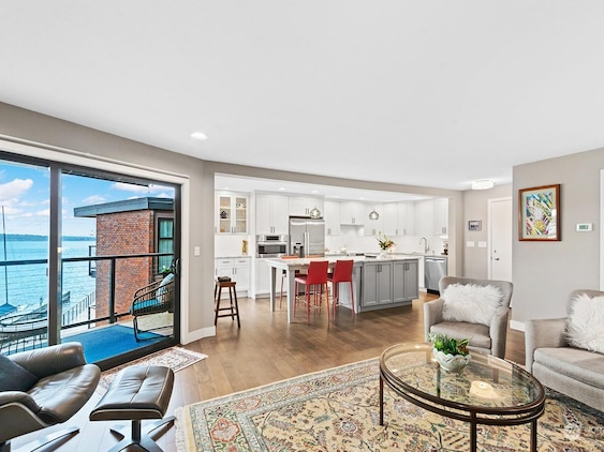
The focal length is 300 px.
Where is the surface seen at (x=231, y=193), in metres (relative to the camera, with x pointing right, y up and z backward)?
(-1.60, 0.74, -6.90)

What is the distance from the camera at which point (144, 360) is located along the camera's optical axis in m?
3.36

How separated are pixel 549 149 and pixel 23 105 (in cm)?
535

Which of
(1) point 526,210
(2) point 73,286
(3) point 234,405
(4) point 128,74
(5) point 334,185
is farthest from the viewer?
(5) point 334,185

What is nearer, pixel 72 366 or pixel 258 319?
pixel 72 366

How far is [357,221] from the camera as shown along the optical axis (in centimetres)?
860

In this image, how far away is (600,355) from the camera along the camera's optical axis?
234cm

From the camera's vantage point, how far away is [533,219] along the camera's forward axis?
4.28 metres

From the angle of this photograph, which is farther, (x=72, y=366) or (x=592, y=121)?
(x=592, y=121)

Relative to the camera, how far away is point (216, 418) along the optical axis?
226cm

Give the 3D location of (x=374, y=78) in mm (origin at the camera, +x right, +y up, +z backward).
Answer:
(477, 963, -1981)

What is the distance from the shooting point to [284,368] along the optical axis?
310cm

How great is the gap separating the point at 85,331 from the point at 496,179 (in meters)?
6.68

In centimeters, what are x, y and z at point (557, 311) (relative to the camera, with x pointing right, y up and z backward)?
(341, -114, -402)

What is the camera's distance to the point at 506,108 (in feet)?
8.01

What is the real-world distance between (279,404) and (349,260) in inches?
113

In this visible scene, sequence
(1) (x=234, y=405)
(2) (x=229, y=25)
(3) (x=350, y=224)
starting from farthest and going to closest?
1. (3) (x=350, y=224)
2. (1) (x=234, y=405)
3. (2) (x=229, y=25)

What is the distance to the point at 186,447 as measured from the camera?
196 centimetres

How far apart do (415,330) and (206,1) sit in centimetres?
443

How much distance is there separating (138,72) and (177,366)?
9.02 feet

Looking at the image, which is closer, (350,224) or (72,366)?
(72,366)

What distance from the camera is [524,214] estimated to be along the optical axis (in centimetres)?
438

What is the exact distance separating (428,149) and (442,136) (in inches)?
18.9
